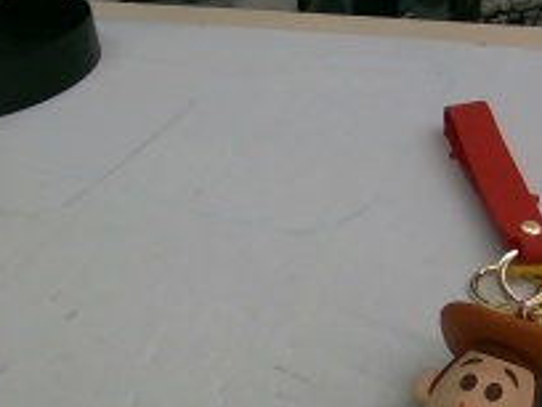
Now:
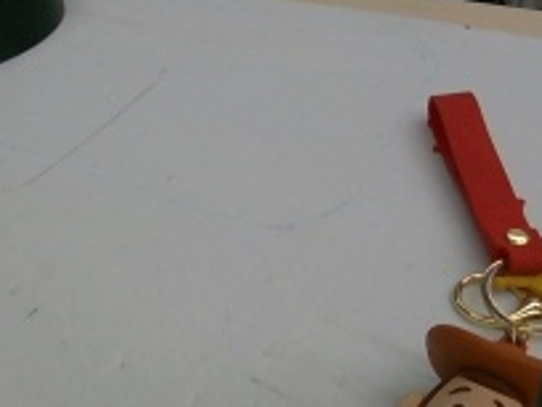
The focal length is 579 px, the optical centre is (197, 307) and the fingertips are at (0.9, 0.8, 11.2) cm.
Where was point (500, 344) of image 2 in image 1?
[511, 317]
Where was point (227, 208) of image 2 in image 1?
[252, 217]
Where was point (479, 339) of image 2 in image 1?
[490, 312]
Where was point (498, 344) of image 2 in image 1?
[509, 317]
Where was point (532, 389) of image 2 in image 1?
out of view
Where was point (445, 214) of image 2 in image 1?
[462, 213]
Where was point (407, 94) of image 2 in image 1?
[424, 107]
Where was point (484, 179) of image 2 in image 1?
[499, 179]
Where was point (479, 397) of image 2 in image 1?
[490, 367]
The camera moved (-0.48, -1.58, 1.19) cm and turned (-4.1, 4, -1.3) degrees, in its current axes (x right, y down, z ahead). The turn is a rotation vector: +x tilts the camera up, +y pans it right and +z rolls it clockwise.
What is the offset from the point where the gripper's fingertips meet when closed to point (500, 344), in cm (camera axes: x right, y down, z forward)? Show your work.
Match in image 1: (511, 317)
Lens distortion: small
Corrected for the turn = (511, 317) rotated by (4.1, -4, 1.3) degrees = (461, 282)
Parallax in y = 282 − 344 = -62 px
Pixels from centre = 282 − 307 = -25 px
Depth = (focal length × move down − pixels from centre × move ahead) ÷ parallax = (579 × (-1.58) − (-25) × 1.19) ÷ (-62) = (-914.82 − (-29.75)) ÷ (-62) = -885.07 ÷ (-62) = 14.3 cm
Right of the camera = (x − centre x) × depth ÷ focal length = (500 − 197) × 14.3 ÷ 579 = 7.5 cm
Down from the camera = (y − centre y) × depth ÷ focal length = (344 − 307) × 14.3 ÷ 579 = 0.9 cm
Offset = (right, down, depth) − fingertips = (7.5, 0.9, 14.3) − (0.9, 0.8, 11.2) = (6.6, 0.1, 3.1) cm
Between the fingers? no
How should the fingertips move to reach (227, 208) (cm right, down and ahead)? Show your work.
Match in image 1: (252, 217)
Lens distortion: small
Corrected for the turn = (252, 217) rotated by (4.1, -4, 1.3) degrees = (214, 175)
Parallax in y = 175 − 208 = -33 px
Pixels from centre = 175 − 307 = -132 px
Depth = (focal length × move down − pixels from centre × move ahead) ÷ parallax = (579 × (-1.58) − (-132) × 1.19) ÷ (-33) = (-914.82 − (-157.08)) ÷ (-33) = -757.74 ÷ (-33) = 23.0 cm
Right of the camera = (x − centre x) × depth ÷ focal length = (227 − 197) × 23.0 ÷ 579 = 1.2 cm
Down from the camera = (y − centre y) × depth ÷ focal length = (208 − 307) × 23.0 ÷ 579 = -3.9 cm
Offset = (right, down, depth) − fingertips = (1.2, -3.9, 23.0) − (0.9, 0.8, 11.2) = (0.3, -4.7, 11.8) cm
Between the fingers? no
